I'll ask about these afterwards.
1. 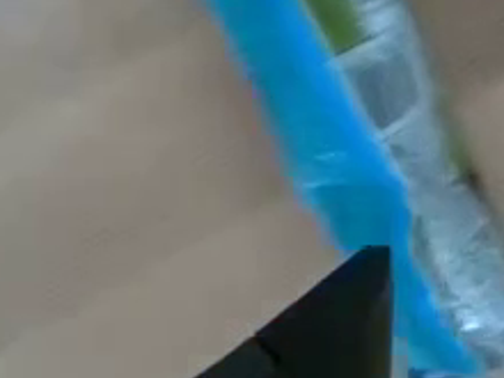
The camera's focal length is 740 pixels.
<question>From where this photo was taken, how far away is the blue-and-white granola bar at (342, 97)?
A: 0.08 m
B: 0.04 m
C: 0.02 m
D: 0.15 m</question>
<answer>D: 0.15 m</answer>
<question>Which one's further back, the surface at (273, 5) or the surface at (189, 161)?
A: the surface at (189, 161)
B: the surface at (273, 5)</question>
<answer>A: the surface at (189, 161)</answer>
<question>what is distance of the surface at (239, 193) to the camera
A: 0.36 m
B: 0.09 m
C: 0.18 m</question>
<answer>C: 0.18 m</answer>
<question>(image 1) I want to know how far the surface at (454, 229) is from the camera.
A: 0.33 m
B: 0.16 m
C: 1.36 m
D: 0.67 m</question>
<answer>B: 0.16 m</answer>
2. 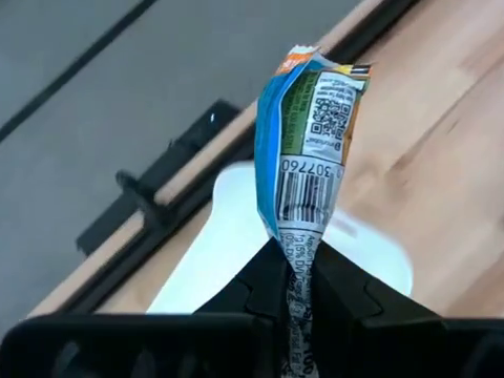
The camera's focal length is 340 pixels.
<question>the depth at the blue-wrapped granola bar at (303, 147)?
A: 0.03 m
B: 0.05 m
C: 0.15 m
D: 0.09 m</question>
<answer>D: 0.09 m</answer>
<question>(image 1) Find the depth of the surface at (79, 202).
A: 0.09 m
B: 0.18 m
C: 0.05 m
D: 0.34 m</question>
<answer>B: 0.18 m</answer>
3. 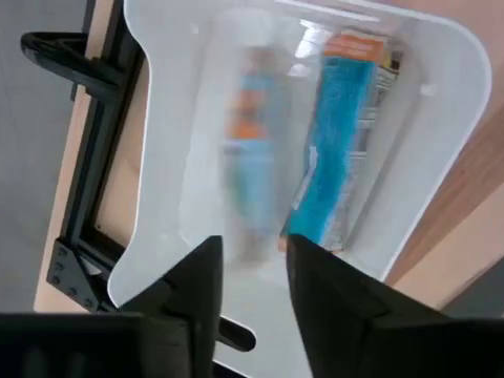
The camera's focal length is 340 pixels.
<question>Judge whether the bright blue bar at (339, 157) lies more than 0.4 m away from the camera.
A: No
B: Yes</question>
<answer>A: No</answer>
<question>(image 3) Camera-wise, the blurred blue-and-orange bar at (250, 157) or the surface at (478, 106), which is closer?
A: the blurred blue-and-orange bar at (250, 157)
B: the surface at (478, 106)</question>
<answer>B: the surface at (478, 106)</answer>
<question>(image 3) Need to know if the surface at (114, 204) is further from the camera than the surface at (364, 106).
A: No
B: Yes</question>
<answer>B: Yes</answer>
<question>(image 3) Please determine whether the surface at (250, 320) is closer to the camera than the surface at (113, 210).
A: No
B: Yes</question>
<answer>B: Yes</answer>
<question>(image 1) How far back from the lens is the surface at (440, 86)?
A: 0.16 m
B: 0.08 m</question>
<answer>A: 0.16 m</answer>
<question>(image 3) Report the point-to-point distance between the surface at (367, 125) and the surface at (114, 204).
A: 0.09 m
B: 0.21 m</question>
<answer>B: 0.21 m</answer>
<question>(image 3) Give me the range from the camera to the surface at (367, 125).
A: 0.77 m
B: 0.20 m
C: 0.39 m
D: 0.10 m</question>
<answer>B: 0.20 m</answer>
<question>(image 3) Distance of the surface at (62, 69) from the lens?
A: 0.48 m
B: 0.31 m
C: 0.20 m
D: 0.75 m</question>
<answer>C: 0.20 m</answer>
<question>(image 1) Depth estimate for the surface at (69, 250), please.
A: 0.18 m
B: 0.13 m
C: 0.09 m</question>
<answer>A: 0.18 m</answer>
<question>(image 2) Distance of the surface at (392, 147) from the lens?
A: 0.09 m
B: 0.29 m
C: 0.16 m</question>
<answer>B: 0.29 m</answer>
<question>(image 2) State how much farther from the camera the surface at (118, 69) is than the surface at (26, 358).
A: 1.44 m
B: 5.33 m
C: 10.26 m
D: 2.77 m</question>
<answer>A: 1.44 m</answer>
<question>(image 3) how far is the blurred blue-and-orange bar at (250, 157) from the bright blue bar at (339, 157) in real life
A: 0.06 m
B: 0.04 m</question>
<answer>A: 0.06 m</answer>
